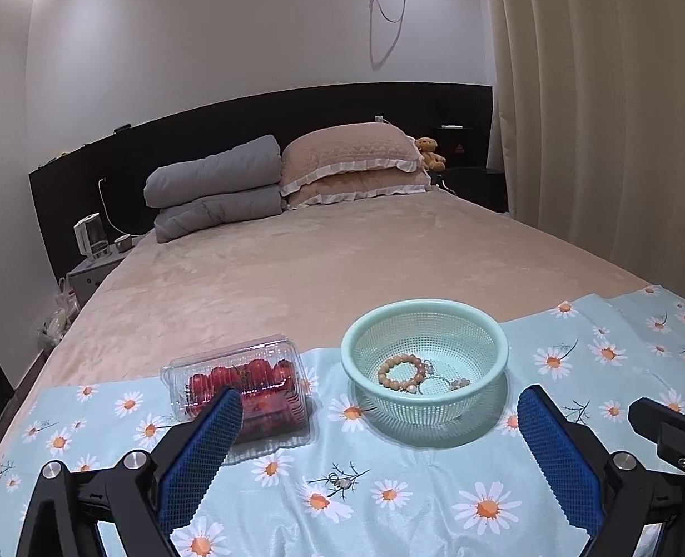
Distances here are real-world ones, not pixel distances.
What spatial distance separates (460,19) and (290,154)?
4.797 feet

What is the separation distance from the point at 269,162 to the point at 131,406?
1185 millimetres

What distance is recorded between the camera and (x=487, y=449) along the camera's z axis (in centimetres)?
32.9

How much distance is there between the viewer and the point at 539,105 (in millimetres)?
1346

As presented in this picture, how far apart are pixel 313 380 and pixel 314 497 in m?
0.186

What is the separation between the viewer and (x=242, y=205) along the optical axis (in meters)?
1.418

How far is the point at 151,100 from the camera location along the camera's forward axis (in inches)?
60.49

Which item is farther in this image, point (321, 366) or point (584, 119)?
point (584, 119)

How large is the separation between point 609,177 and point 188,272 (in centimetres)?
159.1

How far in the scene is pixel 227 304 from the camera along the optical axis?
729 millimetres

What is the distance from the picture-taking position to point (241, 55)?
1562 mm

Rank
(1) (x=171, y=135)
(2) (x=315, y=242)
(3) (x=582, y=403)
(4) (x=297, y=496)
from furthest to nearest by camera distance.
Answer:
(1) (x=171, y=135) → (2) (x=315, y=242) → (3) (x=582, y=403) → (4) (x=297, y=496)

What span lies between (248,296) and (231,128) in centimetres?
129.3

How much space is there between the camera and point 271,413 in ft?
1.218

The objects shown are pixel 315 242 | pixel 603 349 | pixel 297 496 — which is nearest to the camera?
pixel 297 496

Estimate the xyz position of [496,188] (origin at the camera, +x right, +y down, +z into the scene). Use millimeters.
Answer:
(875, -529, 1784)

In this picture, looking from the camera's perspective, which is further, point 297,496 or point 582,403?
point 582,403

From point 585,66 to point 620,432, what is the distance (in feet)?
4.765

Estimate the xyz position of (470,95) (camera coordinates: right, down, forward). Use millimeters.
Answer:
(769, -1163, 1828)

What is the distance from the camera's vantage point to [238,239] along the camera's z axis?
47.31 inches

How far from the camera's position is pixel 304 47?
1610 mm

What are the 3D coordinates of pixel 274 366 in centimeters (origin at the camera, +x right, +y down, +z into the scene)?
(-7.9, 10.1, 38.2)

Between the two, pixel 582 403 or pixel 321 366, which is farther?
pixel 321 366
